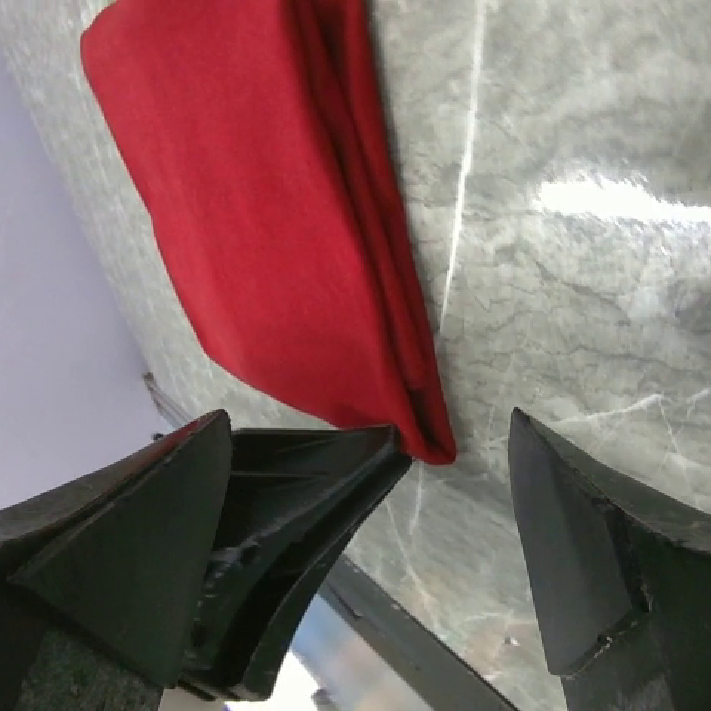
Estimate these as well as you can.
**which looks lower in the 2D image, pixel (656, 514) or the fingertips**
pixel (656, 514)

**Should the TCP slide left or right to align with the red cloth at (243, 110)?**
left

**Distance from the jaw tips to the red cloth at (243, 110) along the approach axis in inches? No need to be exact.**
5

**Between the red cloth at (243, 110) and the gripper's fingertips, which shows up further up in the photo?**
the red cloth at (243, 110)

